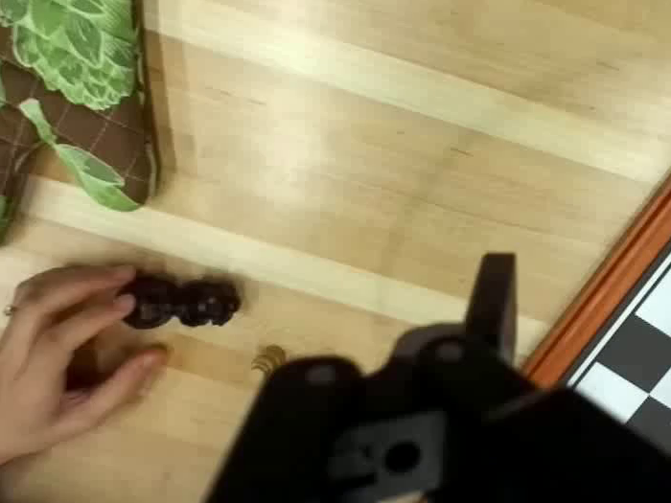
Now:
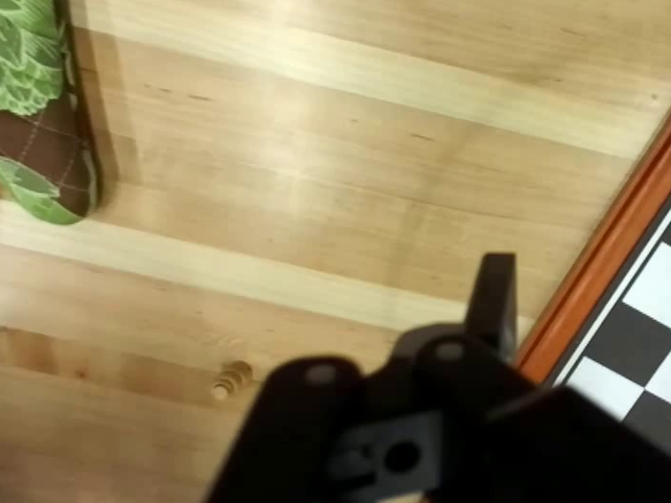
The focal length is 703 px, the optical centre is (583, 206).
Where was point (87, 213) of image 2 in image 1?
[146, 201]
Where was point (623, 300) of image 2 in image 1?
[636, 313]
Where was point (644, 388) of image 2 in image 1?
[649, 394]
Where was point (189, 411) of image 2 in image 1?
[225, 389]
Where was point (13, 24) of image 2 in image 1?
[95, 26]
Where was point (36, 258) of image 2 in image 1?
[93, 239]
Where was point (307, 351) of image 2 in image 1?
[338, 340]
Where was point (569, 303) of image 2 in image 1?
[586, 312]
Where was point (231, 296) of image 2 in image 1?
[272, 285]
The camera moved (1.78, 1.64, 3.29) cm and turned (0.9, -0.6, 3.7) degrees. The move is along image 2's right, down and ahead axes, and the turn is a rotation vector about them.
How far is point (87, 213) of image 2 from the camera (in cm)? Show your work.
In image 1: (146, 201)
Lens distortion: small
With the camera's turn undone = (146, 201) rotated by (-0.9, 0.6, -3.7) degrees = (157, 240)
Disparity in x = 157 - 87 = 70 px
Pixels from centre = 157 - 583 = -426 px
Depth = (focal length * move right - pixels from centre * move ahead) / disparity = (703 * 1.78 - (-426) * 3.29) / 70 = (1251.34 - (-1401.54)) / 70 = 2652.88 / 70 = 37.9 cm
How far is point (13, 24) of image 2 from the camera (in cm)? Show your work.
In image 1: (95, 26)
Lens distortion: small
With the camera's turn undone = (95, 26) rotated by (-0.9, 0.6, -3.7) degrees = (97, 70)
Disparity in x = 97 - 13 = 84 px
Pixels from centre = 97 - 583 = -486 px
Depth = (focal length * move right - pixels from centre * move ahead) / disparity = (703 * 1.78 - (-486) * 3.29) / 84 = (1251.34 - (-1598.94)) / 84 = 2850.28 / 84 = 33.9 cm
